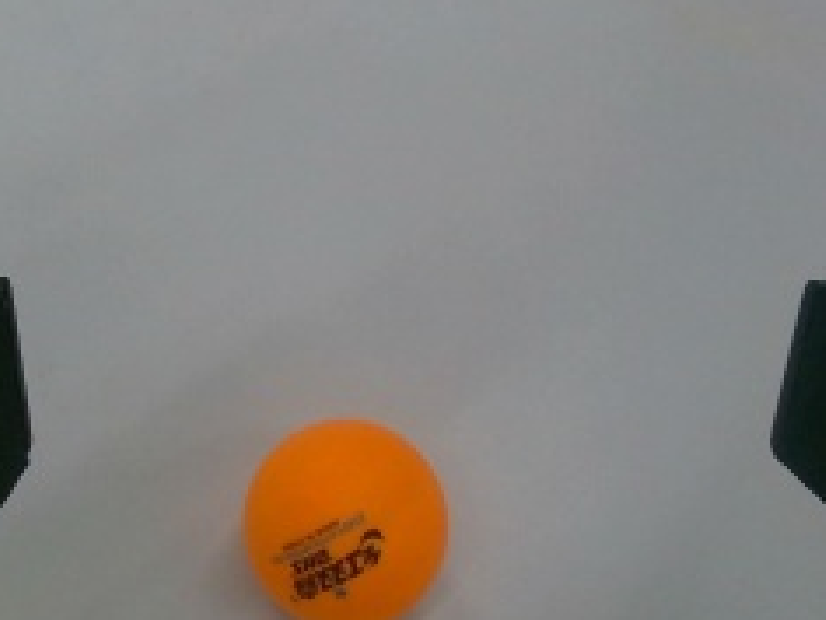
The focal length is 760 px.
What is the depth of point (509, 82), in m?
0.252
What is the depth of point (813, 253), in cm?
23.2
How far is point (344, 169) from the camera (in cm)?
22.3
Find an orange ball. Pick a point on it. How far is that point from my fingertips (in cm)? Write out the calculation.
Where the fingertips would meet: pixel (386, 308), depth ≈ 11.2 cm
Orange ball: pixel (348, 506), depth ≈ 13.3 cm
Ahead = object depth - fingertip depth = 13.3 - 11.2 = 2.1 cm
Right of the fingertips ≈ -0.5 cm
Down from the fingertips ≈ 3.5 cm
Total distance = √(ahead² + right² + down²) = √(2.1² + (-0.5)² + 3.5²) = 4.1 cm
